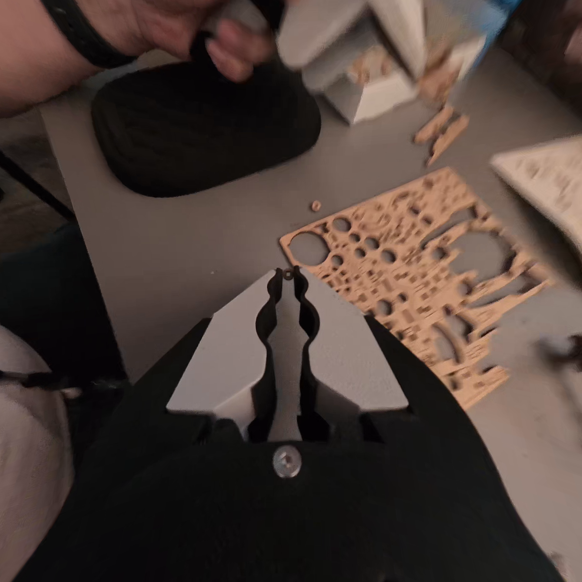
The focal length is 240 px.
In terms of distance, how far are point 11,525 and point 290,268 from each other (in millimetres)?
237

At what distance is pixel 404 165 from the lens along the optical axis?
23.1 cm

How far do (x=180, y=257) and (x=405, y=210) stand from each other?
18.8cm

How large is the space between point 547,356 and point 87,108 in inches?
16.97

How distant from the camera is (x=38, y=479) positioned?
0.564ft

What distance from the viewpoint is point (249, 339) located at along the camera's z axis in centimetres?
8.5

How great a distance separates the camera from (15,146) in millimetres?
1021

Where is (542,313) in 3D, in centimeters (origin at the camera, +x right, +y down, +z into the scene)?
(20.0, 1.8, 19.4)

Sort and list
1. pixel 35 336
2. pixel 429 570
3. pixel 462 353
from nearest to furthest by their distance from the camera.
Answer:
pixel 429 570 → pixel 462 353 → pixel 35 336

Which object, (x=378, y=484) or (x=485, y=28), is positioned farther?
(x=485, y=28)

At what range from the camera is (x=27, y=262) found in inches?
11.16

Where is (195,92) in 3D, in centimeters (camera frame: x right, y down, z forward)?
(-8.3, -17.2, 21.1)

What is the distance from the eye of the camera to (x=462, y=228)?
207 millimetres

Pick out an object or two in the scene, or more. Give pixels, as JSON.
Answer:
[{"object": "tiny wooden ring", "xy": [288, 273]}]

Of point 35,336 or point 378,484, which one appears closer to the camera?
point 378,484

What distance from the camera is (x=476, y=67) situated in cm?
29.3

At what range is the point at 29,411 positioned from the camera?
19.4cm

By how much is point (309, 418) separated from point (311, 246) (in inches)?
4.81
